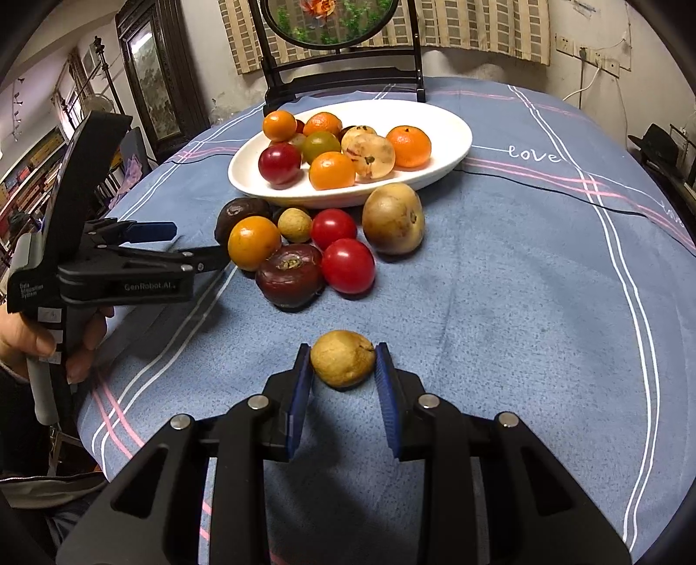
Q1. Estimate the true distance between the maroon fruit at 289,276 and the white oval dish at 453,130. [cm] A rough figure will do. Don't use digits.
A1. twenty-three centimetres

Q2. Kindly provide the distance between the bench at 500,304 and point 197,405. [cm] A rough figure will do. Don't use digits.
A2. eighteen centimetres

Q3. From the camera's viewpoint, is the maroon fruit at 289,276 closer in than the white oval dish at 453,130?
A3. yes

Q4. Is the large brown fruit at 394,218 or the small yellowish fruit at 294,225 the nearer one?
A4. the large brown fruit

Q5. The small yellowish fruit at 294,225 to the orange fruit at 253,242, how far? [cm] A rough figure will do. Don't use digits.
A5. three centimetres

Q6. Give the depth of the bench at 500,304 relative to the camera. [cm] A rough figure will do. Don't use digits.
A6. thirteen centimetres

